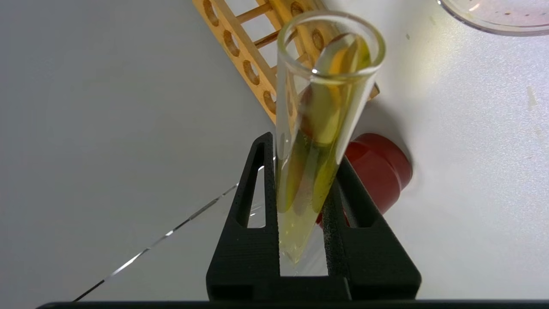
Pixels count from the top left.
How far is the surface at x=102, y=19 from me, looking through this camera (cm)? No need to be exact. 39 centimetres.
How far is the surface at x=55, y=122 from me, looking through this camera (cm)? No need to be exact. 36 centimetres.
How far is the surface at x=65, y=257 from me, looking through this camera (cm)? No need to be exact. 35 centimetres.
